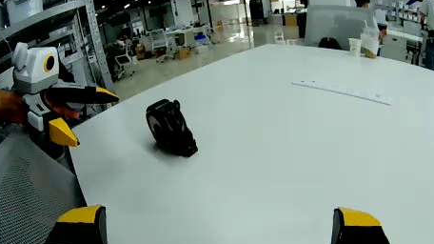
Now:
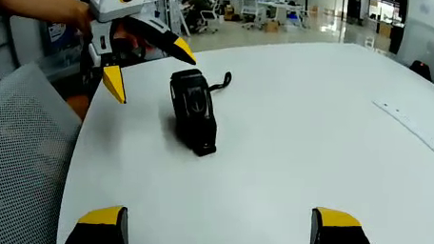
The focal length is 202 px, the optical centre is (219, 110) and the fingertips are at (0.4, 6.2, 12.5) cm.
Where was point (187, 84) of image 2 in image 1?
[165, 110]
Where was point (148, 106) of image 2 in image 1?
[129, 142]
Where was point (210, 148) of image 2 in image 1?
[194, 148]
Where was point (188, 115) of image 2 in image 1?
[172, 130]
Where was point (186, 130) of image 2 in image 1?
[172, 142]
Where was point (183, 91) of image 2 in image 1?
[163, 115]
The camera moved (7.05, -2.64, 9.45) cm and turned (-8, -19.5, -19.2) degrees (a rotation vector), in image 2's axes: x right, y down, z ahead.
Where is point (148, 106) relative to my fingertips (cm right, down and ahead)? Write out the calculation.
In image 1: (129, 142)
Lens distortion: too large to triangulate
Depth by eye ≈ 34.7 cm
Right of the camera ≈ -12.7 cm
Down from the camera ≈ -0.7 cm
From the fingertips = (right, down, depth) - fingertips = (-12.7, -0.7, 34.7) - (0.4, 6.2, 12.5) = (-13.1, -6.9, 22.2) cm
Between the fingers? no
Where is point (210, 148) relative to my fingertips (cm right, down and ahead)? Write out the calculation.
In image 1: (194, 148)
Lens distortion: small
Corrected for the turn = (194, 148) rotated by (8, 19.5, 19.2) degrees = (256, 121)
Disparity in x = 256 - 210 = 46 px
Pixels from centre = 256 - 219 = 37 px
Depth = (focal length × move right - pixels from centre × move ahead) / disparity = (202 × 7.05 - 37 × 9.45) / 46 = (1424.1 - 349.65) / 46 = 1074.45 / 46 = 23.4 cm
Right of the camera = (x - centre x) × depth / focal length = (210 - 219) × 23.4 / 202 = -1.0 cm
Down from the camera = (y - centre y) × depth / focal length = (148 - 110) × 23.4 / 202 = 4.4 cm
From the fingertips = (right, down, depth) - fingertips = (-1.0, 4.4, 23.4) - (0.4, 6.2, 12.5) = (-1.4, -1.8, 10.9) cm
Between the fingers? no
